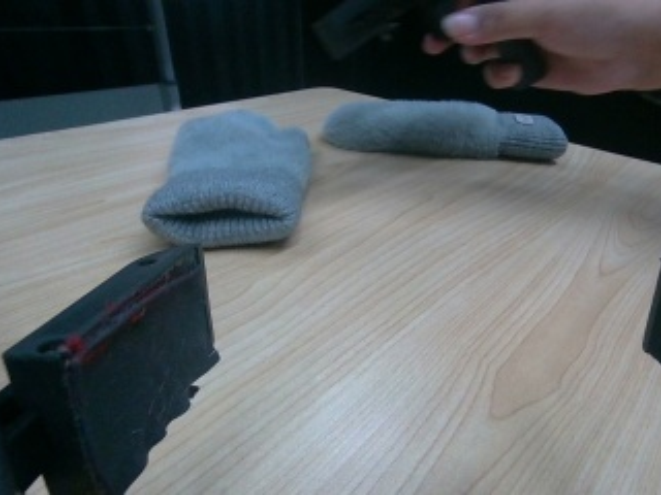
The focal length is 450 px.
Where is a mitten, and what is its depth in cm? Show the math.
Location: (455, 128)
Endpoints: (325, 125), (563, 133)
Size in the image = √((563 - 325)² + (133 - 125)²) = 238 px
True size ≈ 21.6 cm
Distance from the camera = focal length × true size / size in the image = 450 × 21.6 / 238 = 40.8 cm
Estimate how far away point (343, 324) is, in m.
0.20
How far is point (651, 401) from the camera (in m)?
0.17
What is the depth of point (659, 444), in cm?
15.4
